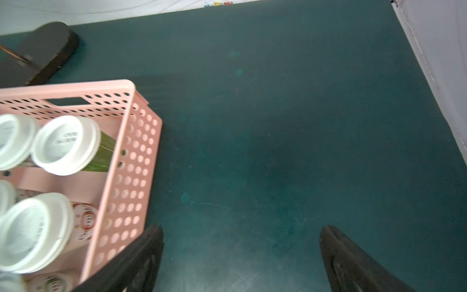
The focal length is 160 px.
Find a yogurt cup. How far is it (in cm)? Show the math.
Location: (72, 147)
Edges: (70, 174), (76, 116)
Size in the image = sqrt((76 - 70)^2 + (174 - 116)^2) = 58 px
True size: about 7.1 cm
Depth = focal length * true size / size in the image = 160 * 7.1 / 58 = 19.6 cm
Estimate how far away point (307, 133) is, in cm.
25.5
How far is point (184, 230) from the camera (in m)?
0.230
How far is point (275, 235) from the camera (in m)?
0.215
